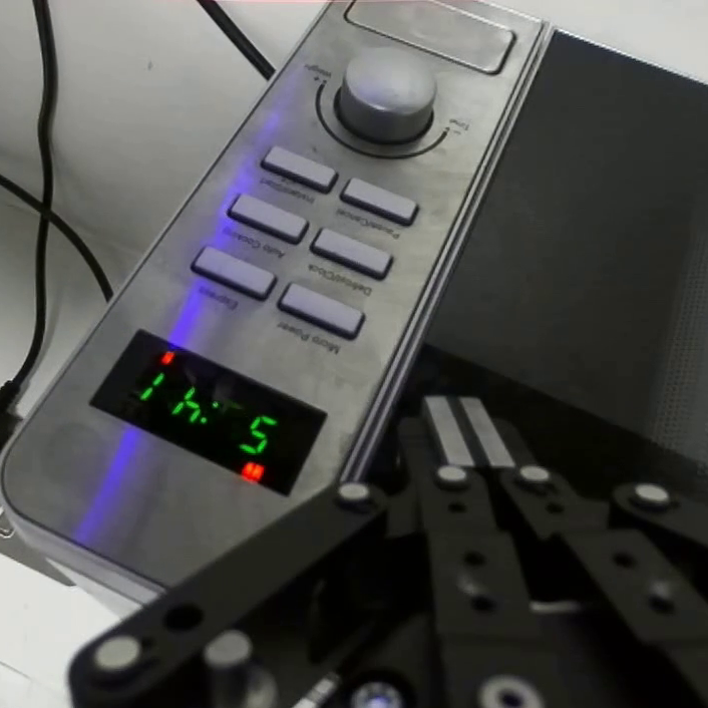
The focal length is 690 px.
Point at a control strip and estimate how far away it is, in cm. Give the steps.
Location: (262, 336)
Edges: (181, 206), (407, 369)
Size in pixels = sqrt((407 - 181)^2 + (369 - 206)^2) = 279 px
True size ≈ 8.2 cm
Distance from the camera = focal length * true size / size in pixels = 690 * 8.2 / 279 = 20.3 cm
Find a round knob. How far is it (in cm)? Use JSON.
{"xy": [387, 94], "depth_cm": 21.7}
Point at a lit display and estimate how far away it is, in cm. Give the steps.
Location: (210, 410)
Edges: (113, 368), (307, 456)
Size in pixels = sqrt((307 - 113)^2 + (456 - 368)^2) = 213 px
True size ≈ 5.5 cm
Distance from the camera = focal length * true size / size in pixels = 690 * 5.5 / 213 = 17.8 cm
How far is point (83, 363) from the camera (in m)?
0.178
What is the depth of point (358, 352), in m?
0.187
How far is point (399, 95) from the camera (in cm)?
21.7
